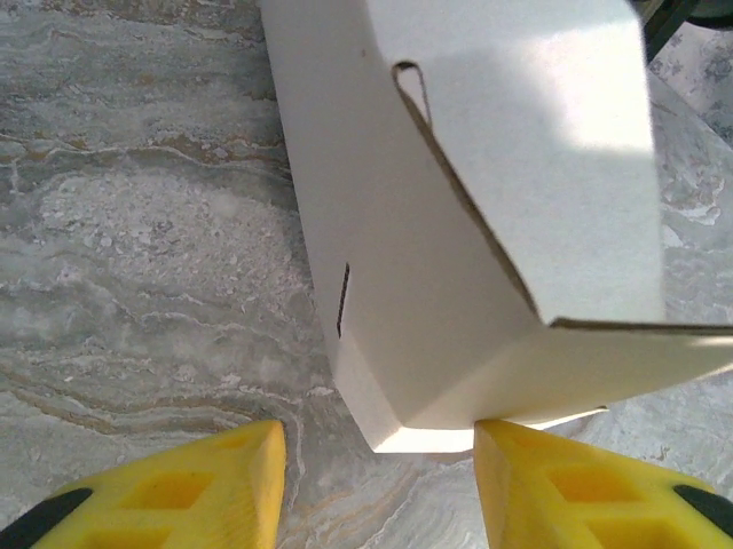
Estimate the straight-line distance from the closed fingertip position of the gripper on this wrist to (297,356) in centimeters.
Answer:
8.6

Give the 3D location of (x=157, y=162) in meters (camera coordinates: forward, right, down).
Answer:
(0.188, -0.091, -0.047)

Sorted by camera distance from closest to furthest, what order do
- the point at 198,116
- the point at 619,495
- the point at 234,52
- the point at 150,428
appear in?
1. the point at 619,495
2. the point at 150,428
3. the point at 198,116
4. the point at 234,52

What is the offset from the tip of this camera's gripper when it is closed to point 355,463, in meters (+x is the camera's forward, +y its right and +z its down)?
(0.070, -0.007, 0.034)

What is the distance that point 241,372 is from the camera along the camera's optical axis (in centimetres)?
16.2

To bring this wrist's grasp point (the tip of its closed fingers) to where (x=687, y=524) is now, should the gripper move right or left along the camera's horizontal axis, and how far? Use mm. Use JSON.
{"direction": "right", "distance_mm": 37}

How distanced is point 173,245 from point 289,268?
0.046 m

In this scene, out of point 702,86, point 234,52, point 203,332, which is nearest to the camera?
point 203,332

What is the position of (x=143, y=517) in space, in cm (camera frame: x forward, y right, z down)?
(5.9, -3.0, 3.2)

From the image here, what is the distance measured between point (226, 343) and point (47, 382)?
2.16 inches

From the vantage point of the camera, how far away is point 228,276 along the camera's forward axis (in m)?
0.178

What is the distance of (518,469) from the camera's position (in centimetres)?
6.9

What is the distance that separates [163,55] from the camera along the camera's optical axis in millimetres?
217

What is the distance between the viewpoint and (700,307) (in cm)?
29.9

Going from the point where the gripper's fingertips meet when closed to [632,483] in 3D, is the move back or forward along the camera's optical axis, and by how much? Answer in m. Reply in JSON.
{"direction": "back", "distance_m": 0.029}

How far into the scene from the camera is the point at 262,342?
0.559ft

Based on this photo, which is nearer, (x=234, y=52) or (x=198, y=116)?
(x=198, y=116)

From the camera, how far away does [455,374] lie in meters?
0.073

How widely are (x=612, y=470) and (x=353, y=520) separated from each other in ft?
0.360

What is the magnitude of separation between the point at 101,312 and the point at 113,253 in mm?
24

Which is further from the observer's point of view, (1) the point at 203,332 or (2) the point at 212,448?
(1) the point at 203,332

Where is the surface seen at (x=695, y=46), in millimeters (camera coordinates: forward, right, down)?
(507, 369, -261)

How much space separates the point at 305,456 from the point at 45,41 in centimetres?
20.7

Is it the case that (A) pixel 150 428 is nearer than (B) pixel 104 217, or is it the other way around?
(A) pixel 150 428

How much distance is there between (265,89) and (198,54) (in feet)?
0.120

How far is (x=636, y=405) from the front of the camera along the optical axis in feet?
0.763

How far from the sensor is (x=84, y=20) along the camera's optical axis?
0.208 metres
